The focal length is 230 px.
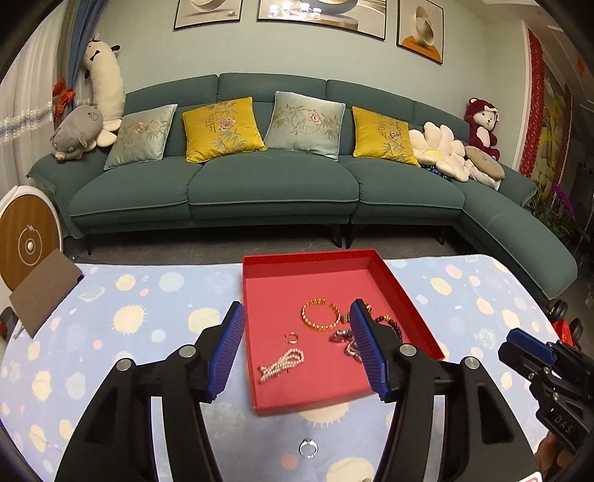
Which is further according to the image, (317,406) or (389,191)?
(389,191)

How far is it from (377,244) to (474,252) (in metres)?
0.788

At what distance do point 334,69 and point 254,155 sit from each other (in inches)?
37.55

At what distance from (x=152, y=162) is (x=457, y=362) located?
136.5cm

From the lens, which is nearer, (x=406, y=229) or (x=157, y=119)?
(x=157, y=119)

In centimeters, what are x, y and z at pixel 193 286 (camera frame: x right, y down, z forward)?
(-18.1, 6.4, 36.4)

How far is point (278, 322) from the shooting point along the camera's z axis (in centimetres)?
32.4

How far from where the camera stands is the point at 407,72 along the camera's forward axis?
1266mm

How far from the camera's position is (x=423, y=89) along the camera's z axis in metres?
1.343

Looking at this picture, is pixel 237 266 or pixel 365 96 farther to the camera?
pixel 365 96

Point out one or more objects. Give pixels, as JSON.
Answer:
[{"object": "grey plush pig", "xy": [75, 131]}, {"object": "gold beaded bangle", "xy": [319, 315]}, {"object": "pearl strand", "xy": [282, 365]}, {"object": "dark red plush monkey", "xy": [483, 126]}, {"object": "small gold ring", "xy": [291, 337]}, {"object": "round white-and-wood appliance", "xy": [25, 237]}]

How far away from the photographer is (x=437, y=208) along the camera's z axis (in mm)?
1003

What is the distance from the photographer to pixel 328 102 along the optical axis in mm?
1145

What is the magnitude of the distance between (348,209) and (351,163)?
306 millimetres

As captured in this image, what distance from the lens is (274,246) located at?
113.0 cm

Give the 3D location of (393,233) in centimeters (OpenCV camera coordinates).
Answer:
(58.5, -9.8, 132.6)

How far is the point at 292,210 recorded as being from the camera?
90.4 cm

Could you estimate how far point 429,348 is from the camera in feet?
0.845
